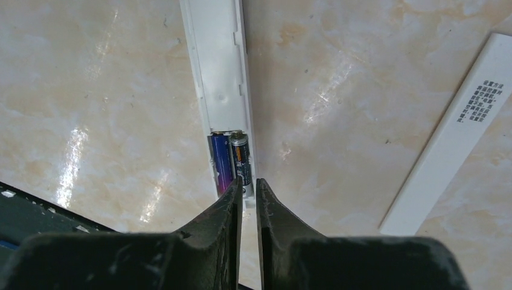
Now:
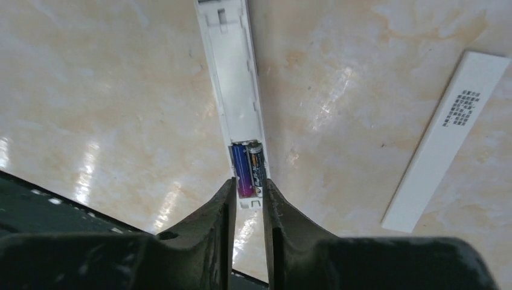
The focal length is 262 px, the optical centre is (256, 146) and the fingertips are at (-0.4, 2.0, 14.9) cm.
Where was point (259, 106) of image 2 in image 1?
[246, 90]
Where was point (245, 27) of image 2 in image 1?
out of view
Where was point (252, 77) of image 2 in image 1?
[239, 53]
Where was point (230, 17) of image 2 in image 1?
out of view
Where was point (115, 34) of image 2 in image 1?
out of view
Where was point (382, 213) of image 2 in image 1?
[381, 217]
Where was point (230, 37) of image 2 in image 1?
[214, 4]
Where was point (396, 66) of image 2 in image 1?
[409, 48]
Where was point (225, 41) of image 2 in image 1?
[208, 8]
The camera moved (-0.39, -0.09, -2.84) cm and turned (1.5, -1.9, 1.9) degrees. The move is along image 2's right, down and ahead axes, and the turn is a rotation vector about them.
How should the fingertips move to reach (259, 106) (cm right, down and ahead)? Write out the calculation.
Same point in image 1: (246, 90)
Lens distortion: small
Corrected for the turn = (246, 90) rotated by (-1.5, 1.9, -1.9) degrees = (253, 97)
Disparity in y = 97 - 106 = -9 px, too small to triangulate
Depth by eye ≈ 17.2 cm
Right of the camera = (x - centre x) * depth / focal length = (259 - 256) * 17.2 / 262 = 0.2 cm
Down from the camera = (y - centre y) * depth / focal length = (106 - 146) * 17.2 / 262 = -2.6 cm
From the fingertips = (right, down, depth) - fingertips = (0.2, -2.6, 17.2) - (-0.4, 2.0, 14.9) = (0.6, -4.6, 2.3) cm
Would closing now pinch that exact spot? no
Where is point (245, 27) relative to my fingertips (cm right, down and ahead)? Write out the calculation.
Same point in image 1: out of view, so can't triangulate
Depth by eye ≈ 15.1 cm
Right of the camera = (x - centre x) * depth / focal length = (245 - 256) * 15.1 / 262 = -0.6 cm
Down from the camera = (y - centre y) * depth / focal length = (27 - 146) * 15.1 / 262 = -6.9 cm
From the fingertips = (right, down, depth) - fingertips = (-0.6, -6.9, 15.1) - (-0.4, 2.0, 14.9) = (-0.2, -8.9, 0.2) cm
Would closing now pinch that exact spot? no
